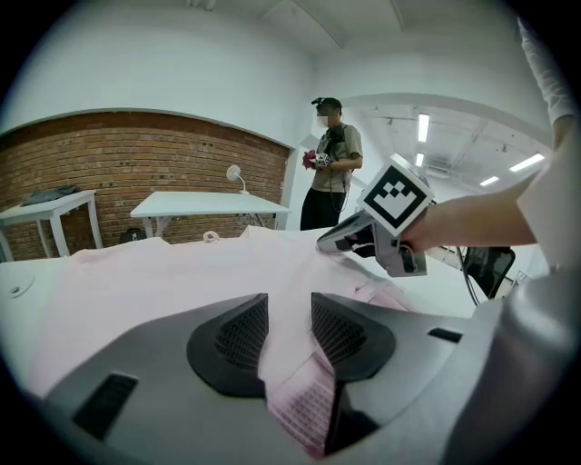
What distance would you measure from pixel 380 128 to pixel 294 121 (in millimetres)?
3087

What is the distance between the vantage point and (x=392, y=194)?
0.129 metres

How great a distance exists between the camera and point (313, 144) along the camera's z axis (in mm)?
1738

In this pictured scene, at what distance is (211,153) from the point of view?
1.188 m

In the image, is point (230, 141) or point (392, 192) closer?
point (392, 192)

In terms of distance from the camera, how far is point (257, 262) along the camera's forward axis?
201 mm

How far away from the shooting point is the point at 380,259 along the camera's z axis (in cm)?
17.7

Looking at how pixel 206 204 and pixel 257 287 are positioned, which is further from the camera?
pixel 206 204

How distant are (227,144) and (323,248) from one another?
5.155ft

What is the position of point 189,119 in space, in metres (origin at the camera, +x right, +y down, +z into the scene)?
(-0.956, -1.043, 0.902)

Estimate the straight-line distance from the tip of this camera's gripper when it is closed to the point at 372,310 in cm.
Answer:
6.1

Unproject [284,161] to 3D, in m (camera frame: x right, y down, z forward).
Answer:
(-0.091, -0.984, 1.838)

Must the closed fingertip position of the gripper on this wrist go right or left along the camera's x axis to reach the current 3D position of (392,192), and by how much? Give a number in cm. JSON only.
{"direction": "right", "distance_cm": 10.3}

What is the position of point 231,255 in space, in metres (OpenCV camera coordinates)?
(-0.093, 0.040, 0.205)

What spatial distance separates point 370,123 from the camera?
9.027ft

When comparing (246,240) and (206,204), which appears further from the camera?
(206,204)

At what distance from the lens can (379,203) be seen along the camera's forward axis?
140 millimetres

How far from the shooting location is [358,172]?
3.260 metres

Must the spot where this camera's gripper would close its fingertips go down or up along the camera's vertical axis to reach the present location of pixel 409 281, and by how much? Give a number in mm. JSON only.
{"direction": "down", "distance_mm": 52}

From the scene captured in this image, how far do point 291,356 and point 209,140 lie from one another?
65.26 inches

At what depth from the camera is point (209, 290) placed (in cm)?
12.8

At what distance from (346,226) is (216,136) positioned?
1585 mm

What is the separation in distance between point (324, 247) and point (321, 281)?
0.082m

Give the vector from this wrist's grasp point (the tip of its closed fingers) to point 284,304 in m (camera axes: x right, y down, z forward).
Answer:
(-0.015, 0.023, 0.021)

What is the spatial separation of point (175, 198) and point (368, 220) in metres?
0.883

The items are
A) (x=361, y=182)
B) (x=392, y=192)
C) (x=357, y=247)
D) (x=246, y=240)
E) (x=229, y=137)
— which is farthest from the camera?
(x=361, y=182)

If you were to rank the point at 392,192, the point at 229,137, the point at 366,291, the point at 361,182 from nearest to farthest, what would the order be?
the point at 392,192 → the point at 366,291 → the point at 229,137 → the point at 361,182
